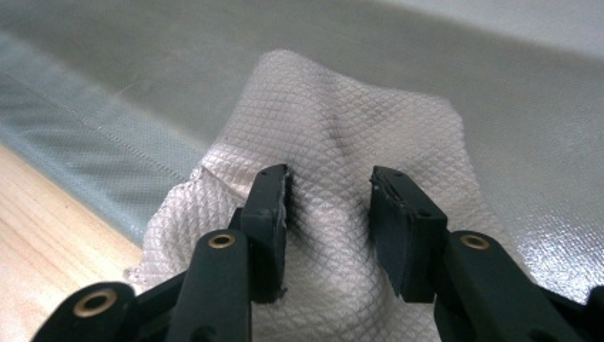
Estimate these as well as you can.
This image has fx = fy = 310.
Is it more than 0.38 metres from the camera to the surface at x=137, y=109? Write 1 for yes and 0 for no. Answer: 0
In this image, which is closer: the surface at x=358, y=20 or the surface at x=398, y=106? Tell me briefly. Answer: That would be the surface at x=398, y=106.
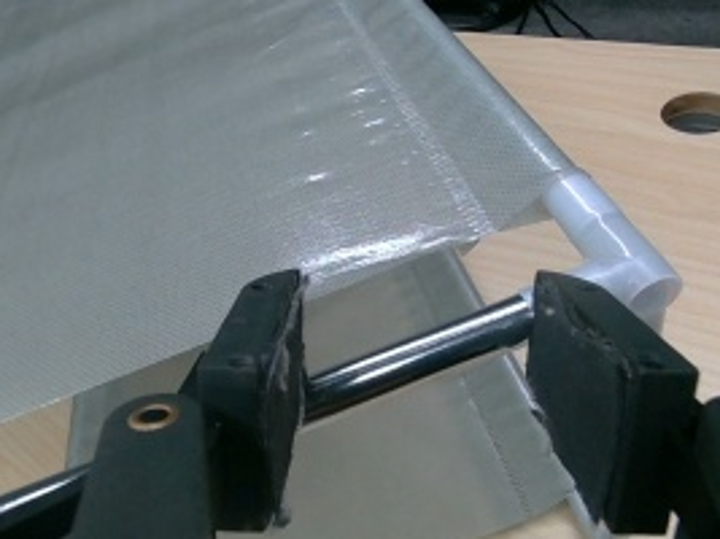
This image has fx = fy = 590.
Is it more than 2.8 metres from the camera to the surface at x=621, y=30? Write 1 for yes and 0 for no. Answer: 0
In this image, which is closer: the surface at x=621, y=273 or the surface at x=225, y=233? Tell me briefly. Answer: That would be the surface at x=621, y=273.
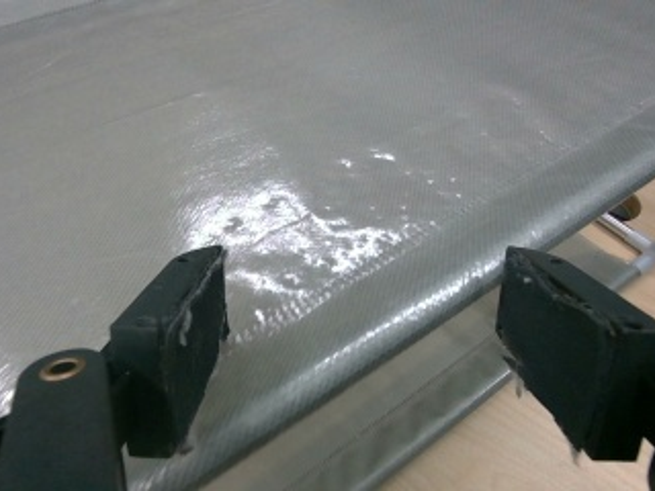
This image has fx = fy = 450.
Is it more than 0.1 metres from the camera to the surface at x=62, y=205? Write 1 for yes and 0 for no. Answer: 1
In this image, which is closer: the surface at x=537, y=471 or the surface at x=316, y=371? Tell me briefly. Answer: That would be the surface at x=316, y=371.
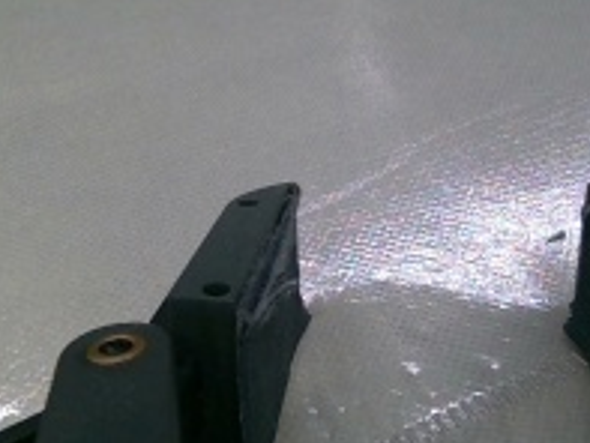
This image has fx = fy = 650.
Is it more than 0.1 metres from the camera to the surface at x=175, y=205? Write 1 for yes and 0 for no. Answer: 1
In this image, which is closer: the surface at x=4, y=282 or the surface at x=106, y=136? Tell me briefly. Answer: That would be the surface at x=4, y=282.
